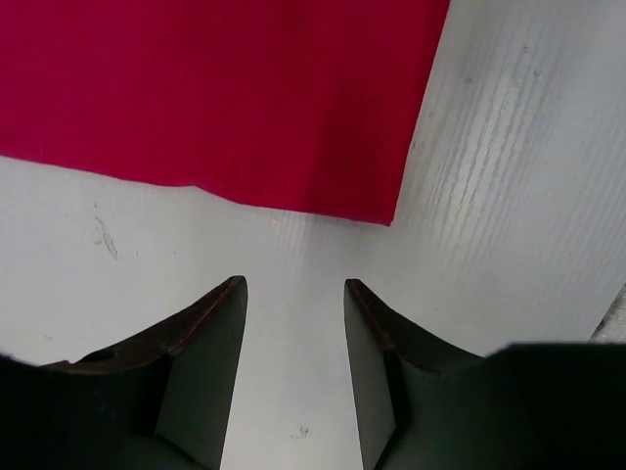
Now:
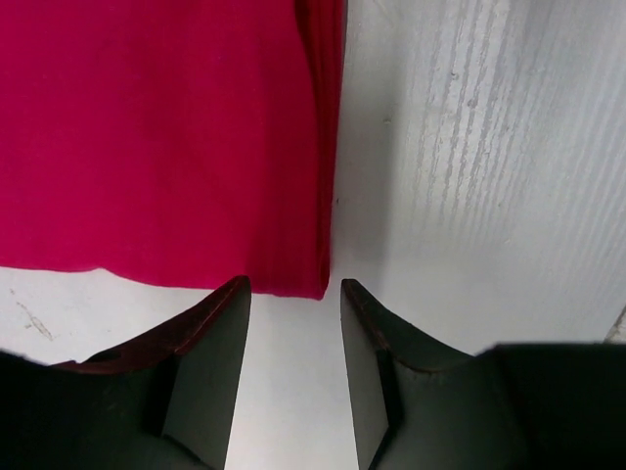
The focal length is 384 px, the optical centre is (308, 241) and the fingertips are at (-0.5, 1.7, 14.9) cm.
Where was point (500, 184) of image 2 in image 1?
[548, 143]
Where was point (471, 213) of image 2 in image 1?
[522, 166]
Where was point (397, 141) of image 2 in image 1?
[473, 98]
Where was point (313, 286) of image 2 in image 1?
[384, 214]
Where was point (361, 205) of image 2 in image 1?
[433, 150]
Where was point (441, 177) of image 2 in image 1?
[502, 133]
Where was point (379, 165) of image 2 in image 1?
[454, 117]
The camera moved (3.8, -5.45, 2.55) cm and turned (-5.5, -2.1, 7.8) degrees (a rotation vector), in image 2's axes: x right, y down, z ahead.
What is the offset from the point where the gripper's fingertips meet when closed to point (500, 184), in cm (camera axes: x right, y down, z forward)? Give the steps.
Same point in image 1: (548, 143)
Lens distortion: small
Without the rotation = (548, 143) rotated by (5.5, 2.1, -7.8) degrees = (558, 65)
Parallax in y = 65 - 184 = -119 px
Pixels from centre = 65 - 241 = -176 px
Depth = (focal length * move down - pixels from centre * move ahead) / parallax = (384 * (-5.45) - (-176) * 2.55) / (-119) = (-2092.8 - (-448.8)) / (-119) = -1644 / (-119) = 13.8 cm
Right of the camera = (x - centre x) * depth / focal length = (500 - 308) * 13.8 / 384 = 6.9 cm
Down from the camera = (y - centre y) * depth / focal length = (184 - 241) * 13.8 / 384 = -2.0 cm
Offset = (right, down, depth) - fingertips = (6.9, -2.0, 13.8) - (-0.5, 1.7, 14.9) = (7.4, -3.7, -1.1) cm
Would closing now pinch that exact spot? no
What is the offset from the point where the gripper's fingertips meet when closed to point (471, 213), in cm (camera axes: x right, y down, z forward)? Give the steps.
Same point in image 1: (522, 166)
Lens distortion: small
Without the rotation = (522, 166) rotated by (5.5, 2.1, -7.8) degrees = (532, 94)
Parallax in y = 94 - 213 = -119 px
Pixels from centre = 94 - 241 = -147 px
Depth = (focal length * move down - pixels from centre * move ahead) / parallax = (384 * (-5.45) - (-147) * 2.55) / (-119) = (-2092.8 - (-374.85)) / (-119) = -1717.95 / (-119) = 14.4 cm
Right of the camera = (x - centre x) * depth / focal length = (471 - 308) * 14.4 / 384 = 6.1 cm
Down from the camera = (y - centre y) * depth / focal length = (213 - 241) * 14.4 / 384 = -1.1 cm
Offset = (right, down, depth) - fingertips = (6.1, -1.1, 14.4) - (-0.5, 1.7, 14.9) = (6.6, -2.8, -0.5) cm
Would closing now pinch that exact spot? no
